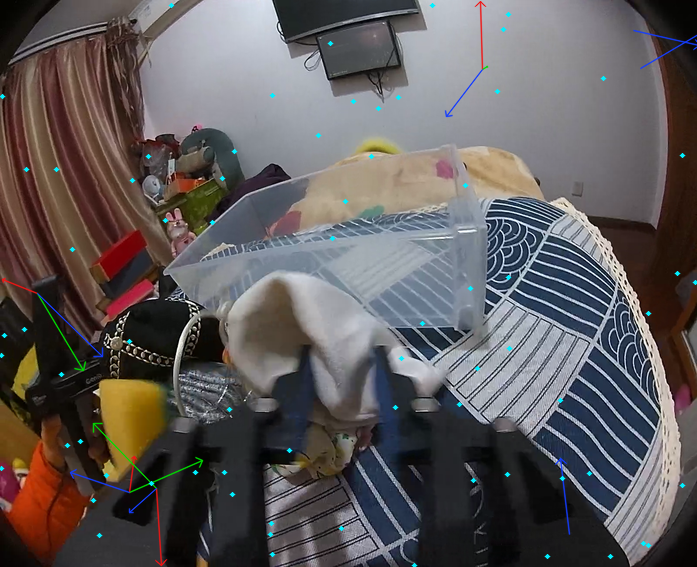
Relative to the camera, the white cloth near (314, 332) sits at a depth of 10 centimeters.
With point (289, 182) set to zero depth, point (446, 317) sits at -14 centimeters.
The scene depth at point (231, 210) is 29 centimeters.
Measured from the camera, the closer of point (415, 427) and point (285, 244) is point (415, 427).
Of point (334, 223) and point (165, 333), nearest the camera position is point (165, 333).
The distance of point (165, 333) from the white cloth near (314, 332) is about 10 centimeters.
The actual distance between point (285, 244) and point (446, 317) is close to 23 centimeters.
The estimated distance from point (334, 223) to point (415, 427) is 28 centimeters.
